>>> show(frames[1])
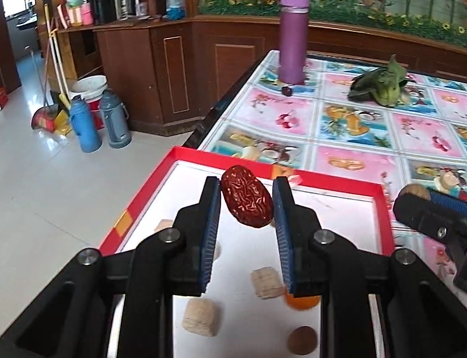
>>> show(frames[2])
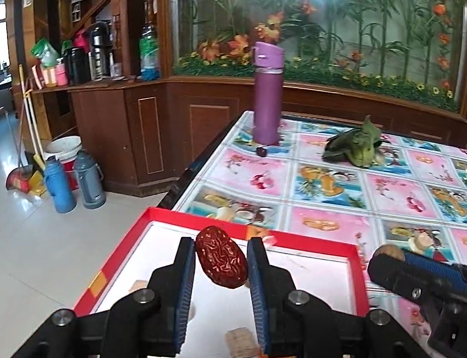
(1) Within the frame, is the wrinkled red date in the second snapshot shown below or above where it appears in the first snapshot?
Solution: Below
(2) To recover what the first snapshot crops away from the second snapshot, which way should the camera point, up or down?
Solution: Up
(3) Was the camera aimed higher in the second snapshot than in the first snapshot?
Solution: Yes
